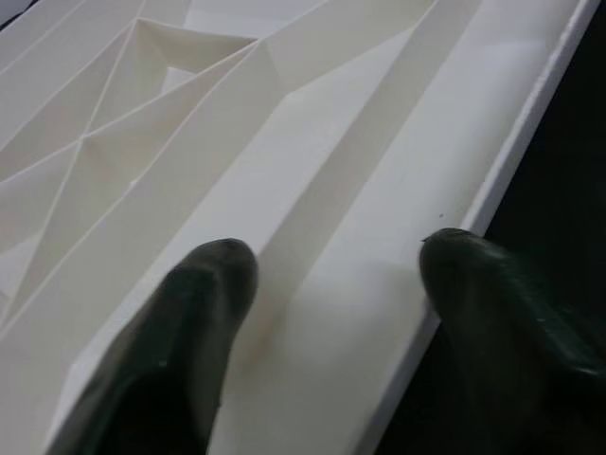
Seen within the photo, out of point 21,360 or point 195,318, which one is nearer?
point 195,318

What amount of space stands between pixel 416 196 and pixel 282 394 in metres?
0.077

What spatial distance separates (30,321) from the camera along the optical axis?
4.87 inches

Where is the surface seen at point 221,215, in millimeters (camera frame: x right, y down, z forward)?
(-34, -3, 157)

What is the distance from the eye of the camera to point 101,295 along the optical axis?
0.138m

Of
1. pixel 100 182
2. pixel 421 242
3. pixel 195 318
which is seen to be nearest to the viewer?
pixel 195 318

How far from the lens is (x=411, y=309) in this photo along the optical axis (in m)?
0.107

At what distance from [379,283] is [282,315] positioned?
0.033m

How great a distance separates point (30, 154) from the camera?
7.20 inches

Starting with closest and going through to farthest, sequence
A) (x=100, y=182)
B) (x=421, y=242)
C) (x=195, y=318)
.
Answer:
(x=195, y=318) → (x=421, y=242) → (x=100, y=182)

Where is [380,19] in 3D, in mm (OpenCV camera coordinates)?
(34, -91, 171)

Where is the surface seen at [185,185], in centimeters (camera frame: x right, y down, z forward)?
(-4.8, -1.6, 15.7)

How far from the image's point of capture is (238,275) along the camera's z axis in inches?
3.36

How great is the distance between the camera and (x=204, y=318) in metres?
0.064

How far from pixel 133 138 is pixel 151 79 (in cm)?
5.8

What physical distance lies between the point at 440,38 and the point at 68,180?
16.2 cm

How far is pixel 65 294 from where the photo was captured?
13.0 centimetres

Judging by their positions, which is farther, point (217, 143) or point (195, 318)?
point (217, 143)

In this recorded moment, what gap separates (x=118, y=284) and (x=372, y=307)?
0.305 ft

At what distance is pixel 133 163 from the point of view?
16.4cm

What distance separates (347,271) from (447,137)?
0.062 m

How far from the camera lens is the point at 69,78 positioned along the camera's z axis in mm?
197
